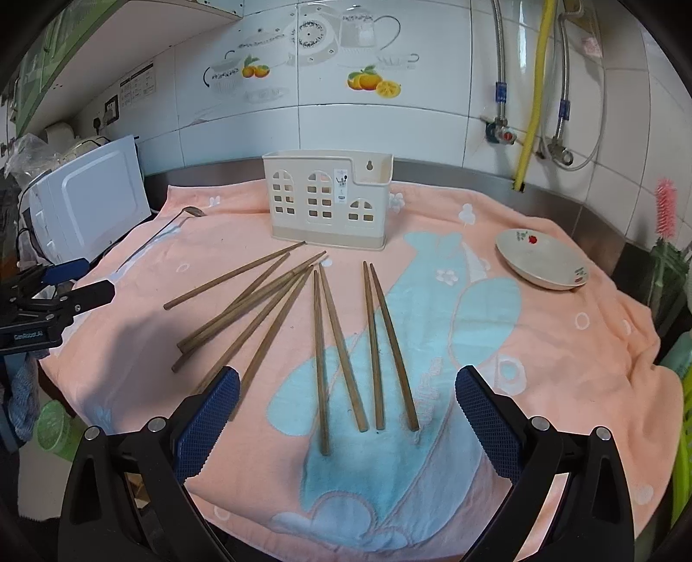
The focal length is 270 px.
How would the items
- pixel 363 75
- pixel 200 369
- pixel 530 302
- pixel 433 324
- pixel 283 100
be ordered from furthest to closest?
1. pixel 283 100
2. pixel 363 75
3. pixel 530 302
4. pixel 433 324
5. pixel 200 369

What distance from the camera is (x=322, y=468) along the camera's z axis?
0.546 ft

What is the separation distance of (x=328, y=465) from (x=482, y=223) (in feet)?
1.598

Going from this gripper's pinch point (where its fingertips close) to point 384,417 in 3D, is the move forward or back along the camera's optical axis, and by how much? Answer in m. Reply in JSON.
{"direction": "forward", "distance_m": 0.071}

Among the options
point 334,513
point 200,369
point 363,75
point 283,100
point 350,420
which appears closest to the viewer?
point 334,513

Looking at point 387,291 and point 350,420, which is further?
point 387,291

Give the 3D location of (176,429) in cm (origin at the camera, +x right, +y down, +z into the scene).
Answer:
(-5.1, 4.1, 6.1)

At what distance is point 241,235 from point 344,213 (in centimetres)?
20.0

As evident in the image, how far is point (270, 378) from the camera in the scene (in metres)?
0.229

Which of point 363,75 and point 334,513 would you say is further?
point 363,75

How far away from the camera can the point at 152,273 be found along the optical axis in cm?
35.8

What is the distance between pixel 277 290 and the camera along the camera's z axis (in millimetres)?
327

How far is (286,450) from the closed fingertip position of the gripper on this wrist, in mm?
108

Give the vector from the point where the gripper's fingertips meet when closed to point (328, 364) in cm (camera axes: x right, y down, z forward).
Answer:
(-1.7, 3.0, 11.5)

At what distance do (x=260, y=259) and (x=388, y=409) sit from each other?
0.277 meters

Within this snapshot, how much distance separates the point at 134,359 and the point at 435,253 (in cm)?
44.7

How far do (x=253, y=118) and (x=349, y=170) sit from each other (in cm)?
31.1

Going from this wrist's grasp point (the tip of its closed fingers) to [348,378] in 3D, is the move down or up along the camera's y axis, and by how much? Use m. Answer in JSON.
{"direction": "down", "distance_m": 0.039}

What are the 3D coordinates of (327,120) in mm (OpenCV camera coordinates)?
(-36, -338, 440)

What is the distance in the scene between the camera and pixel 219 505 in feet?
0.442

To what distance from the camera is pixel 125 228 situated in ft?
1.575

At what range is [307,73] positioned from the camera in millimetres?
377

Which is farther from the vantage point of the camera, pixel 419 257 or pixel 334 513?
pixel 419 257

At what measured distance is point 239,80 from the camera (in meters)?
0.392

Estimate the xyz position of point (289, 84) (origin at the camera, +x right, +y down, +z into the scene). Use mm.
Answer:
(-110, -413, 395)

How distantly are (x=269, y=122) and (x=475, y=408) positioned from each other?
0.582 m

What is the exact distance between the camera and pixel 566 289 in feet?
1.005
